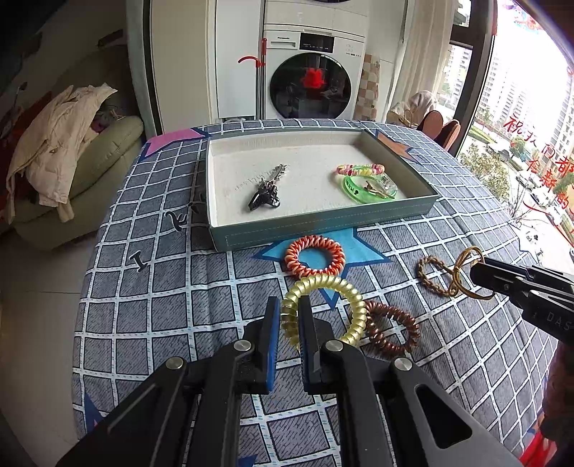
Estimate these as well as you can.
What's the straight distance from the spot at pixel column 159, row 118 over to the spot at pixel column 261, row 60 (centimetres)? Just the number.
56.5
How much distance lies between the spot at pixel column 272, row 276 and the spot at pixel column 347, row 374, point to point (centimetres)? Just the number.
14.0
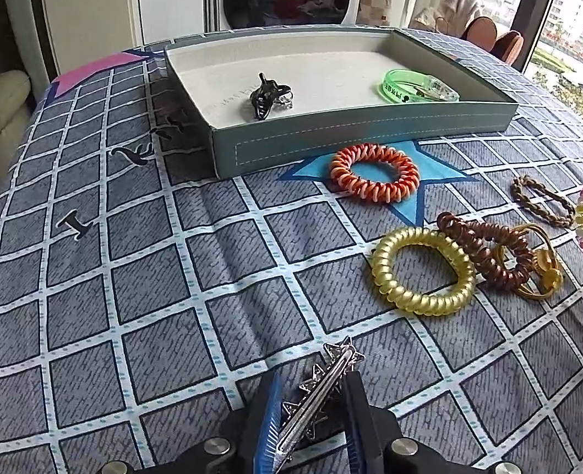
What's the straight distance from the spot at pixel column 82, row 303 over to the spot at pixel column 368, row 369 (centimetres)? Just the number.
14.1
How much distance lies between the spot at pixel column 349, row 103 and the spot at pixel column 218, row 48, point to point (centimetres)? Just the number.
16.4
